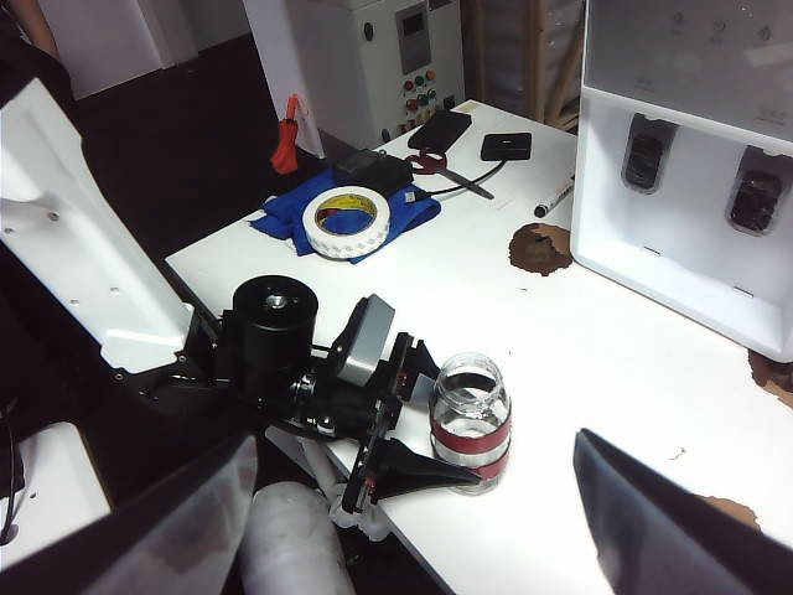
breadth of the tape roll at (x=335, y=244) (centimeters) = 11.2
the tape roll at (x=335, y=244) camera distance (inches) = 27.9
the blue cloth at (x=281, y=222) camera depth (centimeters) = 80.2
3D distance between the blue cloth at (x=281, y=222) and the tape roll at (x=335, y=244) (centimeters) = 13.4
